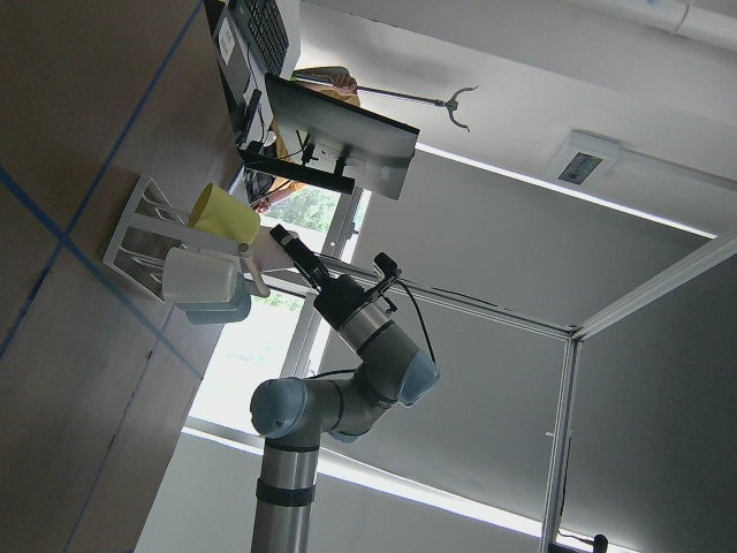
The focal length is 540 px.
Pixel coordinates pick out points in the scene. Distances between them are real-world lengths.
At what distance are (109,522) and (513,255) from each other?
2315mm

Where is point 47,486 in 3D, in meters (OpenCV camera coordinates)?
(-0.432, 0.278, 0.716)

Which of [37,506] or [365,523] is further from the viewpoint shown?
[365,523]

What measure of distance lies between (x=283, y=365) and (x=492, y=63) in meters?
1.75

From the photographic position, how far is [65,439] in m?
0.73

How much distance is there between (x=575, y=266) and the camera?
2.85 meters

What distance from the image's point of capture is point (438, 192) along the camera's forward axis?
2.92m

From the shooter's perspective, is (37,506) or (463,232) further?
(463,232)

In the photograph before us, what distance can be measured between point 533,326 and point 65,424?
3.708 feet

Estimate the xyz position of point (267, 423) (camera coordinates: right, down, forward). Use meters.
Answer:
(-0.121, 0.171, 0.638)

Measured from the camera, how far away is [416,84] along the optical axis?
100.33 inches

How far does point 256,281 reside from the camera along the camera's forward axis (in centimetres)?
82.6

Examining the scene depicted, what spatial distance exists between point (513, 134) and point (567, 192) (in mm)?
514

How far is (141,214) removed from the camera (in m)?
0.71

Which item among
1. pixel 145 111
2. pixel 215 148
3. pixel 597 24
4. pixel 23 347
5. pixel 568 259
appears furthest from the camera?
pixel 568 259

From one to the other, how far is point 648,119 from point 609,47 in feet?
1.17

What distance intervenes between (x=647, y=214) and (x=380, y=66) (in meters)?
1.66

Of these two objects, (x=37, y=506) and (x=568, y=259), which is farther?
(x=568, y=259)

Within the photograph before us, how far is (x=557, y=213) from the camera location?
114.90 inches

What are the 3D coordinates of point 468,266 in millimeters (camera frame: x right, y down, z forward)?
(522, -68, 2824)

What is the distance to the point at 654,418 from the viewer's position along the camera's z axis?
2.65 meters

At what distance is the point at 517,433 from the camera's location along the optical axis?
2.52 m

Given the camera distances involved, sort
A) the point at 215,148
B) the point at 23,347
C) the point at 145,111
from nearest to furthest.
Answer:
the point at 23,347, the point at 145,111, the point at 215,148
